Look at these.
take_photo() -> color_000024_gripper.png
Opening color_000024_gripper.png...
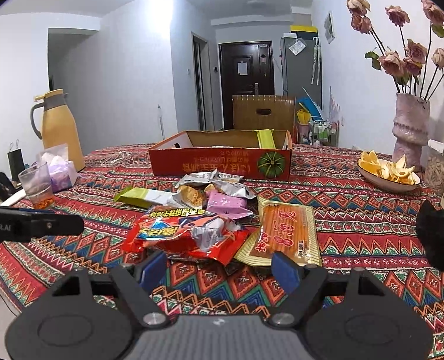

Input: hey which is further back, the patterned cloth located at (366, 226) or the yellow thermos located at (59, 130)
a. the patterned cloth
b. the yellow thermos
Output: b. the yellow thermos
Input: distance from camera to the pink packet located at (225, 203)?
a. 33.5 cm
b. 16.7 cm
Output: a. 33.5 cm
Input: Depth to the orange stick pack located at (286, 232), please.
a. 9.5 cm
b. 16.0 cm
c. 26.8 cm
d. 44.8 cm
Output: c. 26.8 cm
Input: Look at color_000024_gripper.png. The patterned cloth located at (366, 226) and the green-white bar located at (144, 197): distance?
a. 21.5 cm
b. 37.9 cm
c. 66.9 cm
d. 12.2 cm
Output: b. 37.9 cm
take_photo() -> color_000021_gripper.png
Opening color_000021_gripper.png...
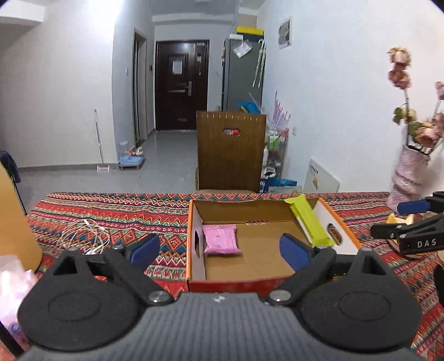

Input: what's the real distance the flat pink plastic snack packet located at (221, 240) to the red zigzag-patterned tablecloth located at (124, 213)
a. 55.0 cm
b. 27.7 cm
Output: b. 27.7 cm
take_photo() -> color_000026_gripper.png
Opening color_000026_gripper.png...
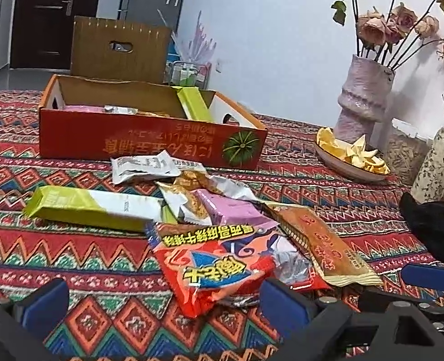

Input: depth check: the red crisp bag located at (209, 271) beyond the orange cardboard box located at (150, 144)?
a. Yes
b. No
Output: b. No
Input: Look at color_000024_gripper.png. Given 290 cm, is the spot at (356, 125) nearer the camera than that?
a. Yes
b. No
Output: a. Yes
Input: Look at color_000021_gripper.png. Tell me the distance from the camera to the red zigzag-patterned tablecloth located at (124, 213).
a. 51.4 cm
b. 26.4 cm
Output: a. 51.4 cm
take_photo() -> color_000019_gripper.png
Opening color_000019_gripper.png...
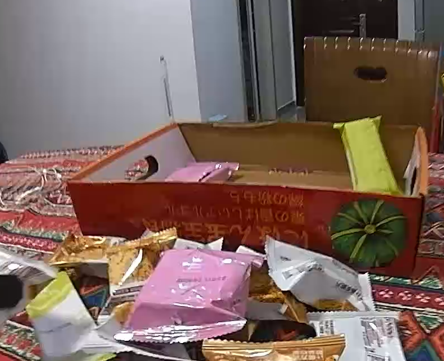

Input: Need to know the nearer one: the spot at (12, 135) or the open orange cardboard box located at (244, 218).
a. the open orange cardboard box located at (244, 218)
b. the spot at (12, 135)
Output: a. the open orange cardboard box located at (244, 218)
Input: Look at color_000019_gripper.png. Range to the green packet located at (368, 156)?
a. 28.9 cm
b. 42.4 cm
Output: b. 42.4 cm
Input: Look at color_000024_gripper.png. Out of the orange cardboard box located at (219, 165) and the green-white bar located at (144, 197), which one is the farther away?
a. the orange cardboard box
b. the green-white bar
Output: a. the orange cardboard box
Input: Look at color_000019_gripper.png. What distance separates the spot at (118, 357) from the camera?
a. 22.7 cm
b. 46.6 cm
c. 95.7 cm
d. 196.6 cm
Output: a. 22.7 cm
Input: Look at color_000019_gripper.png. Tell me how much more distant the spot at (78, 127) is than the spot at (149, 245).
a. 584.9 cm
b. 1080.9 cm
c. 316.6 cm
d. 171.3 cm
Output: c. 316.6 cm
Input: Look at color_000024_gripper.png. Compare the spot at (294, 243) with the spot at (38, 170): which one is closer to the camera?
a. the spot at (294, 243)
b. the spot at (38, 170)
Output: a. the spot at (294, 243)
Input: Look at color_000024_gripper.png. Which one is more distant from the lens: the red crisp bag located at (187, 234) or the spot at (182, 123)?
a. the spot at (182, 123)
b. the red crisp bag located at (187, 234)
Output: a. the spot at (182, 123)
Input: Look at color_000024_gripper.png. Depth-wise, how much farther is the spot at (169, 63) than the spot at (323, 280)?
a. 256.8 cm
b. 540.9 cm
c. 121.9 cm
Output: a. 256.8 cm
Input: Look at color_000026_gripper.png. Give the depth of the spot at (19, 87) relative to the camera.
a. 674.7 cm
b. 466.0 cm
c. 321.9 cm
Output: c. 321.9 cm
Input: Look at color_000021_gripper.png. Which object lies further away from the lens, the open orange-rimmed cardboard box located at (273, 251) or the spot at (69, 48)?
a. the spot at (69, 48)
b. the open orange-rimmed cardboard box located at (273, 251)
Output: a. the spot at (69, 48)
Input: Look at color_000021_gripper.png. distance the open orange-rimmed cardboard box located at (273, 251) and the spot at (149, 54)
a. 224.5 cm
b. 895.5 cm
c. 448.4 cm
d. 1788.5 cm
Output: c. 448.4 cm
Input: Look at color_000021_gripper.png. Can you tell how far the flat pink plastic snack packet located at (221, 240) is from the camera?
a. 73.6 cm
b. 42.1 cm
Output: b. 42.1 cm
